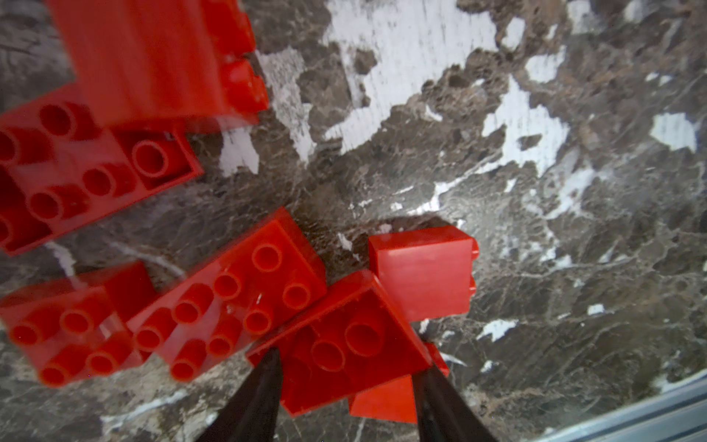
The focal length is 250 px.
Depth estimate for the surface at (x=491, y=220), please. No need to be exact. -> 109 mm
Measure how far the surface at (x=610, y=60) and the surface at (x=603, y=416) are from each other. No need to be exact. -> 194 mm
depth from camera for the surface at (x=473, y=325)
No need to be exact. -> 125 mm
